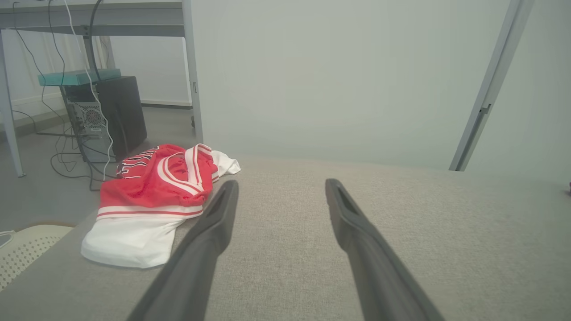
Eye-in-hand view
1. What depth does the camera see the spot at pixel (x=506, y=274) at in m? Roughly is fine.
0.24
2. Tell me the distance from the viewpoint to the spot at pixel (x=143, y=211). I need it in m. Roughly is fine.
0.28
3. how far away is the spot at pixel (x=438, y=134) from the camera in this shot
I need it in m. Roughly is fine.
0.77
4. Depth check: which is nearer the camera, the spot at pixel (x=245, y=272) or the spot at pixel (x=506, y=109)?
spot at pixel (x=245, y=272)
5. Which sits further from the lens, the spot at pixel (x=483, y=157) or the spot at pixel (x=75, y=118)?
spot at pixel (x=75, y=118)
